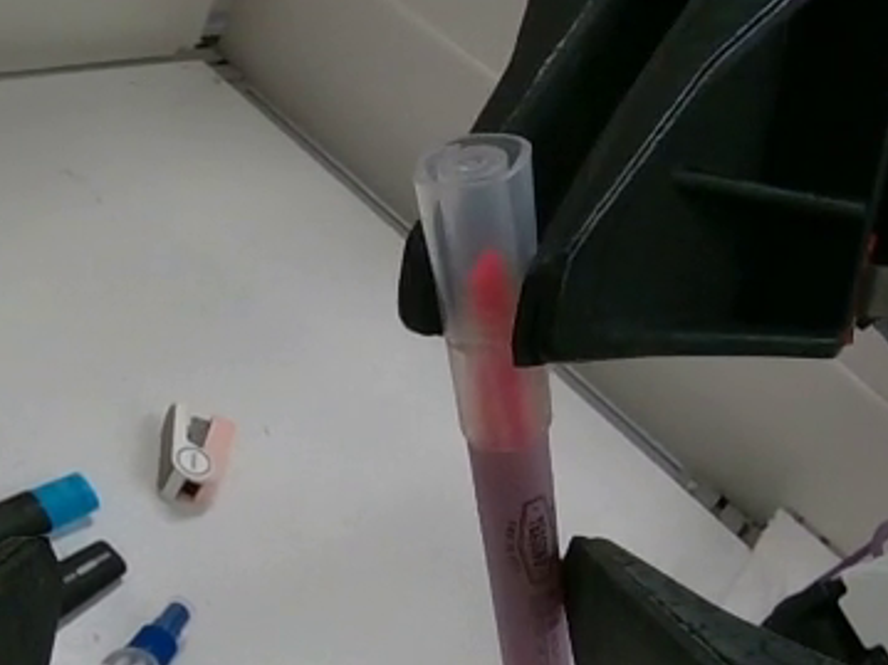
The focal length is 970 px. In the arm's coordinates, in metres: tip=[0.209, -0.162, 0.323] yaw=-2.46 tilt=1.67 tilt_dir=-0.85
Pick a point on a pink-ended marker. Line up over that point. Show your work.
Pink-ended marker: at (473, 184)
Where the gripper would land: (307, 557)
Offset right in the picture ≈ -0.009 m (as if seen from straight overhead; perspective puts the point's pixel right of the landing spot)
Offset up in the picture ≈ 0.001 m
Picture right, in the arm's axes = (cos(yaw), sin(yaw)) = (cos(-2.46), sin(-2.46)) = (-0.777, -0.630)
Picture up, in the arm's axes = (-sin(yaw), cos(yaw)) = (0.630, -0.777)
Move = offset right × picture right + offset up × picture up = -0.009 × (-0.777, -0.630) + 0.001 × (0.630, -0.777) = (0.008, 0.005) m
Target = tip + move = (0.209, -0.162) + (0.008, 0.005) = (0.217, -0.157) m
Distance to move = √(0.008² + 0.005²) = 0.009 m
Lined up already (within 0.02 m)? 0.009 < 0.02, so yes
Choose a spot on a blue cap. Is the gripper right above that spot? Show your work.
Blue cap: at (68, 498)
Where the gripper would land: (307, 557)
Offset right in the picture ≈ -0.018 m
Offset up in the picture ≈ 0.255 m
Picture right, in the arm's axes = (cos(yaw), sin(yaw)) = (cos(-2.46), sin(-2.46)) = (-0.777, -0.630)
Picture up, in the arm's axes = (-sin(yaw), cos(yaw)) = (0.630, -0.777)
Move = offset right × picture right + offset up × picture up = -0.018 × (-0.777, -0.630) + 0.255 × (0.630, -0.777) = (0.175, -0.187) m
Target = tip + move = (0.209, -0.162) + (0.175, -0.187) = (0.384, -0.349) m
Distance to move = √(0.175² + (-0.187)²) = 0.256 m
Lined up (within 0.02 m)? 0.256 ≥ 0.02, so no
